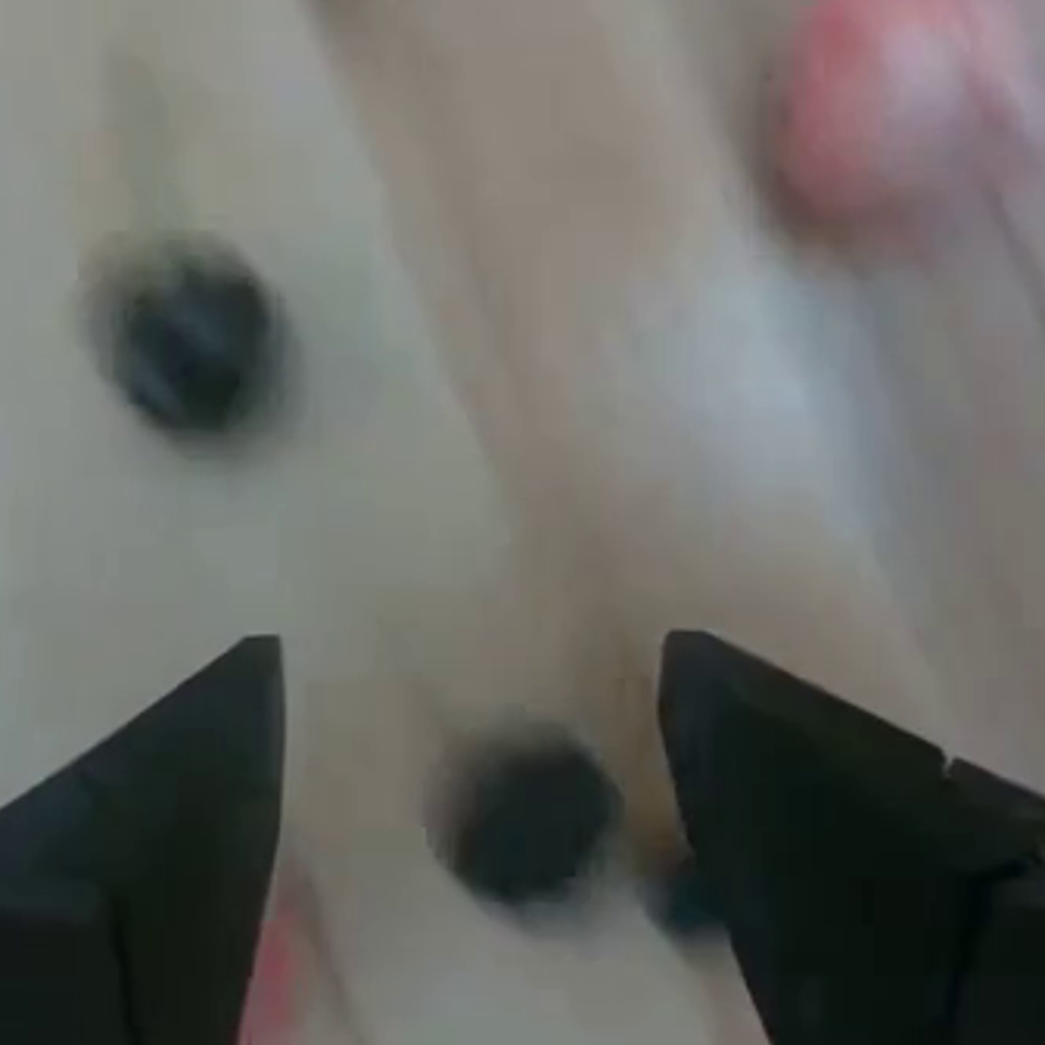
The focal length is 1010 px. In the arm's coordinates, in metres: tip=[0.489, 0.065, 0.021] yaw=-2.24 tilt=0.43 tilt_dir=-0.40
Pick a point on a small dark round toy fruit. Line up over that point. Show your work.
Small dark round toy fruit: pixel (185, 303)
Going straight down, the gripper lands at: (479, 642)
Gap right in the picture ~ -0.038 m
Gap up in the picture ~ 0.045 m
Picture right, in the arm's axes = (cos(yaw), sin(yaw)) = (cos(-2.24), sin(-2.24)) = (-0.620, -0.784)
Picture up, in the arm's axes = (-sin(yaw), cos(yaw)) = (0.784, -0.620)
Move = gap right * picture right + gap up * picture up = -0.038 * (-0.620, -0.784) + 0.045 * (0.784, -0.620) = (0.059, 0.002) m
Goal = tip + move = (0.489, 0.065) + (0.059, 0.002) = (0.548, 0.067) m
Distance to move = sqrt(0.059**2 + 0.002**2) = 0.059 m
Lined up already (within 0.02 m)? 0.059 >= 0.02, so no
